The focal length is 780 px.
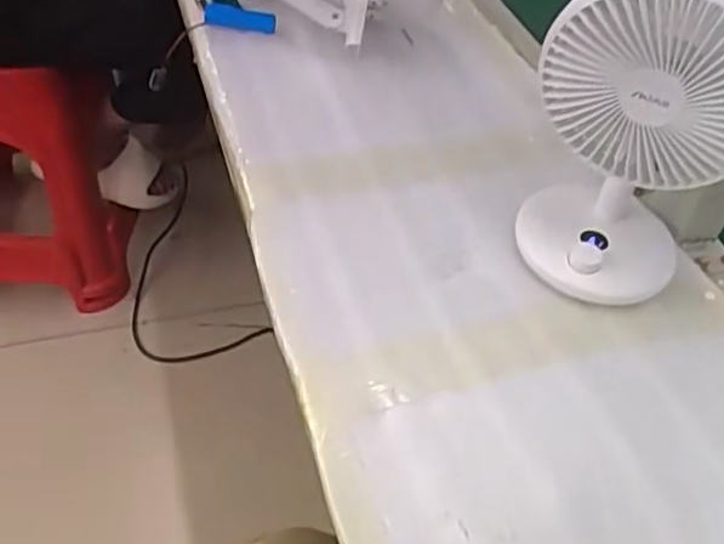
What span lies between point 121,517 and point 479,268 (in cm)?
110.0

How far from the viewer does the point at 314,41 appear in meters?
0.758

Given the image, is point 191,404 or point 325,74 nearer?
point 325,74

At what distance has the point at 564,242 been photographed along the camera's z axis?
1.732ft

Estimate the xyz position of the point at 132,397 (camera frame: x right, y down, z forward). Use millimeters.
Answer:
(-423, 231, 1449)

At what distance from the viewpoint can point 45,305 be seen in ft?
4.852

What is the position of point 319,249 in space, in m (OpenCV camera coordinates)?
(-0.029, -0.016, 0.537)

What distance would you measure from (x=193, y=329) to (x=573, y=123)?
1.150 m

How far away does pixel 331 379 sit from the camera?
47.0 cm

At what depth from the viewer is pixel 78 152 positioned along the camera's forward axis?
136.3 centimetres

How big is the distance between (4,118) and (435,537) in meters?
1.125

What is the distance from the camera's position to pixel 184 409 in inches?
56.51

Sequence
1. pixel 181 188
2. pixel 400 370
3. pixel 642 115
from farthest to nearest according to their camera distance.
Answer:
pixel 181 188 > pixel 400 370 > pixel 642 115

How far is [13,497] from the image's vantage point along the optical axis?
1.429 m

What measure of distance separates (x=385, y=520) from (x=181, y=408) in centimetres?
109.3

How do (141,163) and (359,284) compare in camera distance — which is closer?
(359,284)

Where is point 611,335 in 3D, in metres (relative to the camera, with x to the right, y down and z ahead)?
(0.159, 0.040, 0.499)

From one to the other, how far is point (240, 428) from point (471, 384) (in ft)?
3.322

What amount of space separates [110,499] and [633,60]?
4.247ft

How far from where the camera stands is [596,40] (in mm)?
412

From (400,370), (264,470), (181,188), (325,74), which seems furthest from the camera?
(181,188)

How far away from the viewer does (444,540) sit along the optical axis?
0.397 metres

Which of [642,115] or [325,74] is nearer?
[642,115]
